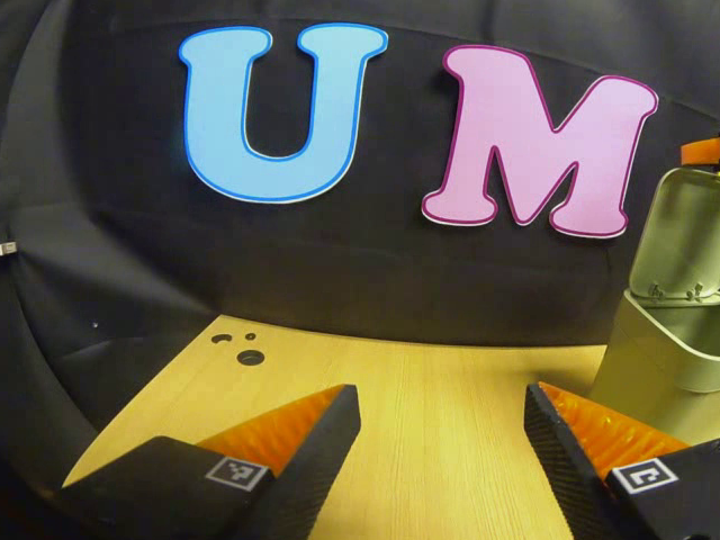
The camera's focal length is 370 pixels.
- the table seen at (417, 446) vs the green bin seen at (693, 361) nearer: The green bin
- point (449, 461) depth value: 42.1 cm
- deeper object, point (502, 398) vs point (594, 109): Point (502, 398)
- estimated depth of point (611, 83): 37.3 cm
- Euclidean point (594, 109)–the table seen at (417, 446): 62.0 cm
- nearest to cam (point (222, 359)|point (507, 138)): Point (507, 138)
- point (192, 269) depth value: 64.9 cm
